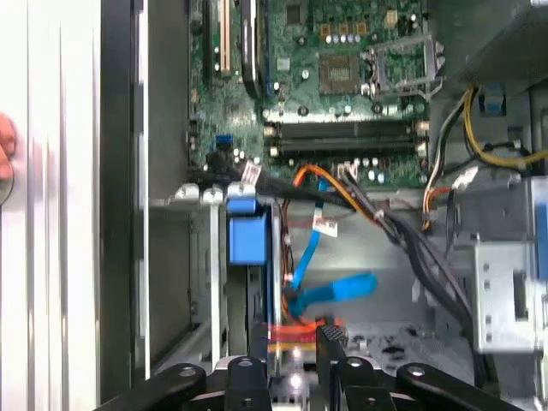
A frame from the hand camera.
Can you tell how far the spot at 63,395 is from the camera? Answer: about 375 millimeters
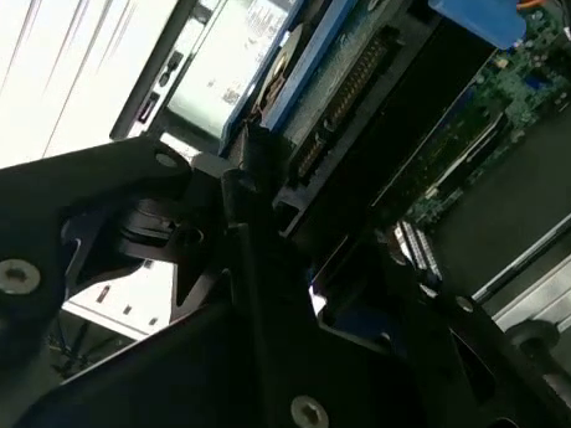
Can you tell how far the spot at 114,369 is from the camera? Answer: about 65 millimeters
